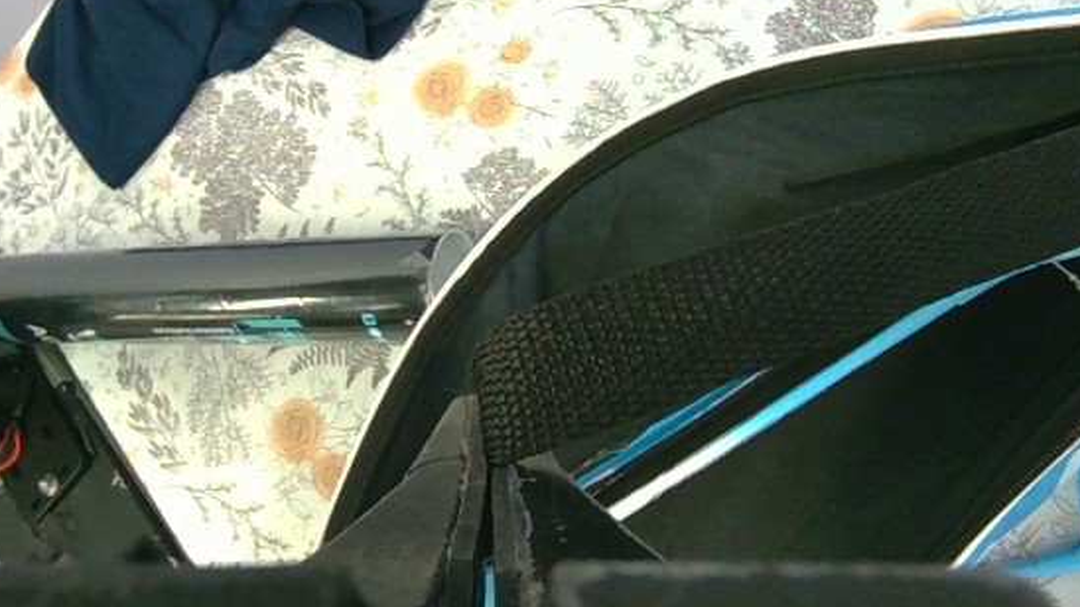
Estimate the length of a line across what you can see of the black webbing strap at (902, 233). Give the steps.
True span ~ 1.8 cm
Endpoints: (888, 194), (929, 303)
Span in pixels = sqrt((929 - 888)**2 + (303 - 194)**2) = 116 px
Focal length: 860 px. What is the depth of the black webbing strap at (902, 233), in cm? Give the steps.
Depth = focal length * true span / span in pixels = 860 * 1.8 / 116 = 13.3 cm
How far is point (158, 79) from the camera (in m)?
0.630
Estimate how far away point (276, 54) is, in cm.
61.4
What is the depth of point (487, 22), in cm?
54.9
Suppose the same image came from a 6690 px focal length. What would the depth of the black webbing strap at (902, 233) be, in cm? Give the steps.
Depth = focal length * true span / span in pixels = 6690 * 1.8 / 116 = 103.8 cm
